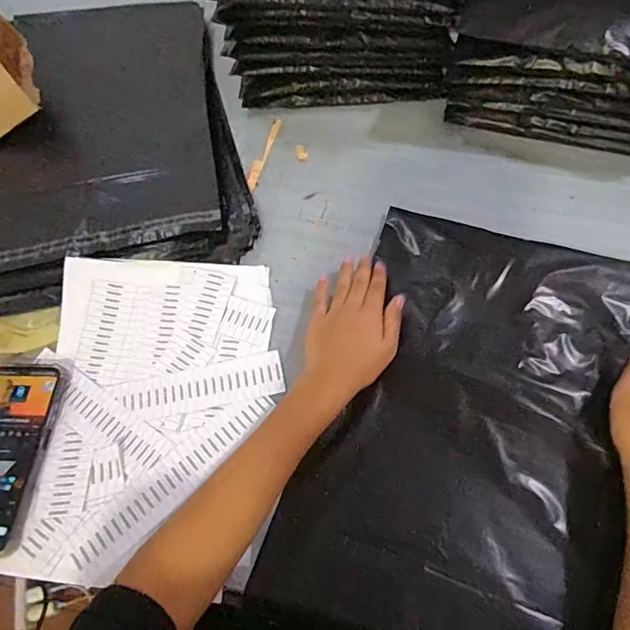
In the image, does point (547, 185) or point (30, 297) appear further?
point (547, 185)

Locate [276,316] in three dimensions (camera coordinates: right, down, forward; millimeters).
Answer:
(-40, 3, 496)

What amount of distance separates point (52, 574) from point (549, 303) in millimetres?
505

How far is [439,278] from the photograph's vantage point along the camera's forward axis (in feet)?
1.60

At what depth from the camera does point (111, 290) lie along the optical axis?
20.11 inches

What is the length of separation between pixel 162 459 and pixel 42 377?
15.2 cm

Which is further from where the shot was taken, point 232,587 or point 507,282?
point 507,282

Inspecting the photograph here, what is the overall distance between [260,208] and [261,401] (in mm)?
243

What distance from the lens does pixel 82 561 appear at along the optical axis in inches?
15.30

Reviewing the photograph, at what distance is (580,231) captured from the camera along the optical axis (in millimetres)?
547

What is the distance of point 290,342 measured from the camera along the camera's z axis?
48.0cm

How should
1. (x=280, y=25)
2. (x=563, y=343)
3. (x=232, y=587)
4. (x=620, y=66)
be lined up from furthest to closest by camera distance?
(x=280, y=25), (x=620, y=66), (x=563, y=343), (x=232, y=587)

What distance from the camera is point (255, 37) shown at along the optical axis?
0.58 m

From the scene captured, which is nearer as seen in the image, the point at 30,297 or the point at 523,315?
the point at 523,315

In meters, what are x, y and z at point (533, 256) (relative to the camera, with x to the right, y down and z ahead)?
(0.225, -0.059, 0.491)

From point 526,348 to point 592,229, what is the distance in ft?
0.68

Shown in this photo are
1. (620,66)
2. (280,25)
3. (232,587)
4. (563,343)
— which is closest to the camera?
(232,587)

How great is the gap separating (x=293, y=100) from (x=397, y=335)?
15.22 inches

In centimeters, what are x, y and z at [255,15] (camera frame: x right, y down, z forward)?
(-6.7, -33.8, 55.8)

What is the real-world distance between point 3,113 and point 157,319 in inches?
14.05

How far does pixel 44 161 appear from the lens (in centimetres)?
57.2

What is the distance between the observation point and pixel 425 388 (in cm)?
44.1

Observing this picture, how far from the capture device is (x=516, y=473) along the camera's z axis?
0.40m
